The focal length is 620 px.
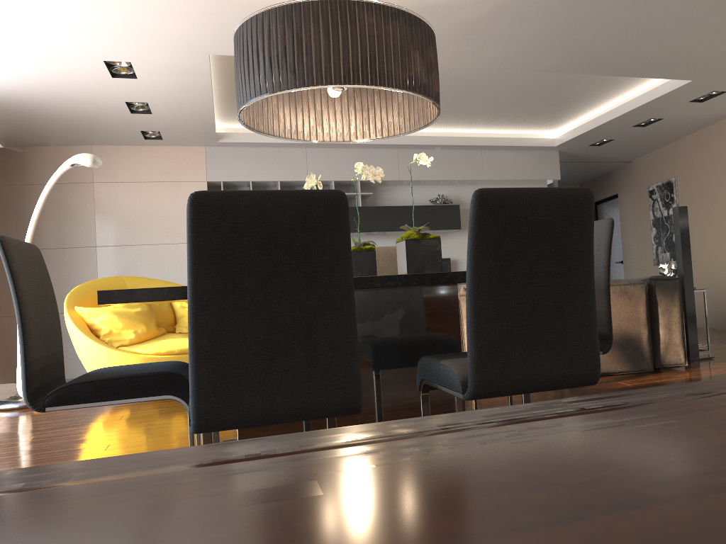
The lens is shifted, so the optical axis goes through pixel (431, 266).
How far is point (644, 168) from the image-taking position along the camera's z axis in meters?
9.27

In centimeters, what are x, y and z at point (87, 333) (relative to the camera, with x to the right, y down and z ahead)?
(-257, 51, 466)

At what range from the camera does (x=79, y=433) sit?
363 centimetres

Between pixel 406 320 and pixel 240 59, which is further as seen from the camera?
pixel 406 320

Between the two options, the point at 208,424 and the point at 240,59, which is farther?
the point at 240,59

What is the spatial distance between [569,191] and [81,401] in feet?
5.41

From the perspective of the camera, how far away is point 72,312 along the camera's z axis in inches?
190

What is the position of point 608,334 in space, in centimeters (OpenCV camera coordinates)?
(73, 29, 258)

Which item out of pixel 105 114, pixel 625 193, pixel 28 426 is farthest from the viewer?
pixel 625 193

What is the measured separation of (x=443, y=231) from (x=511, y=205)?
21.2 feet

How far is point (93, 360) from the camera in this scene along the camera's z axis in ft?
15.1

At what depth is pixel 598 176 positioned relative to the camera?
429 inches

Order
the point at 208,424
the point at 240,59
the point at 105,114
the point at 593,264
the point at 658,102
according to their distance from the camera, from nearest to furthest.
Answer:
the point at 208,424
the point at 593,264
the point at 240,59
the point at 105,114
the point at 658,102

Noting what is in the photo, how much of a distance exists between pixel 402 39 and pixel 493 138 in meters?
5.90

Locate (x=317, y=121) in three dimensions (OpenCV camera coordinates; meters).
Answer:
(-0.46, -0.59, 2.55)

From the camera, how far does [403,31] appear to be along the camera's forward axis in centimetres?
222

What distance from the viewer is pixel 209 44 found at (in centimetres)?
432

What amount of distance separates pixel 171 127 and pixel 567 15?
4.12m

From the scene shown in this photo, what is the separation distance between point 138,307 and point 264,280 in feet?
13.6

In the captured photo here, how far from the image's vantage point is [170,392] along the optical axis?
81.5 inches

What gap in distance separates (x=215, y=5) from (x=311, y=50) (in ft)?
6.77

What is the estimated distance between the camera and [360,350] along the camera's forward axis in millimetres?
2429

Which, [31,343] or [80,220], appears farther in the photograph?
[80,220]
